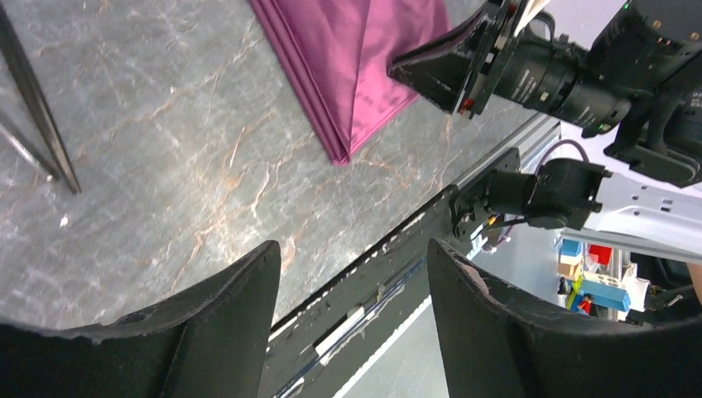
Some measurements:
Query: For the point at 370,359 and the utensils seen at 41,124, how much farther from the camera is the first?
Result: My estimate is 21.9 cm.
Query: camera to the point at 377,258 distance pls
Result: Approximately 40.8 cm.
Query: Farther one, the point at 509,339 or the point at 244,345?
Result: The point at 244,345 is more distant.
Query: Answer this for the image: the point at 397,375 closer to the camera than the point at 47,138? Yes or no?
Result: No.
